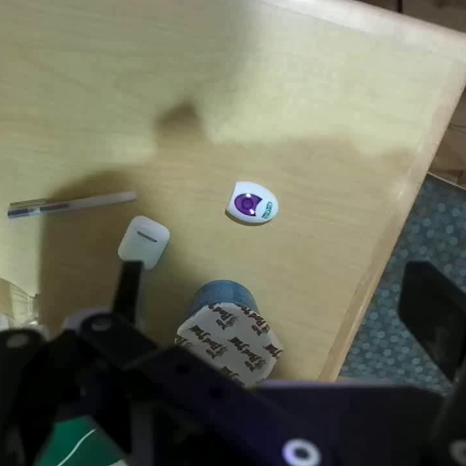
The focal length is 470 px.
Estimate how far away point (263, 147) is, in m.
0.465
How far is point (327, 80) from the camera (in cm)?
43.7
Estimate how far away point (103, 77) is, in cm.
46.1
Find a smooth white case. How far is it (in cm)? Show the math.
Location: (142, 250)
Opposite edges: (125, 234), (162, 251)
Apparent span = √((162 − 125)² + (251 − 234)²) = 41 px
True span ≈ 4.3 cm
Distance from the camera = focal length × true span / apparent span = 470 × 4.3 / 41 = 49.3 cm
